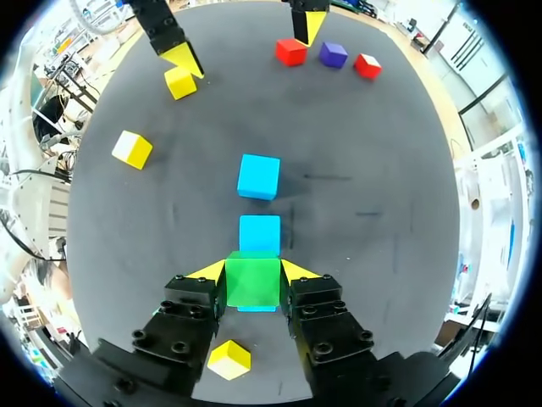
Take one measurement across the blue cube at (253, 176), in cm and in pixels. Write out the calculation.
Actual size ≈ 3.1 cm
Edges: (238, 174), (278, 180)
Apparent size = √((278 - 238)² + (180 - 174)²) = 40 px
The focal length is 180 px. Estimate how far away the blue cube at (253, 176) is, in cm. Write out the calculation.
Distance = focal length · actual size / apparent size = 180 · 3.1 / 40 = 13.9 cm
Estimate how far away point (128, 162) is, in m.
0.143
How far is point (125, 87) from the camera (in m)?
0.191
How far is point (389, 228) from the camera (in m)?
0.162
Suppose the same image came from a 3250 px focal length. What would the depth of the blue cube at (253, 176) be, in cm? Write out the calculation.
Distance = focal length · actual size / apparent size = 3250 · 3.1 / 40 = 251.9 cm
